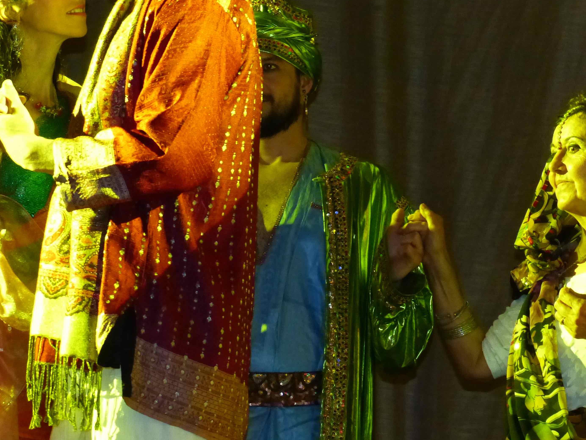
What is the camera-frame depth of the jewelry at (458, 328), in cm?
570.0
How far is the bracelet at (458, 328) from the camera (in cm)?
570.0
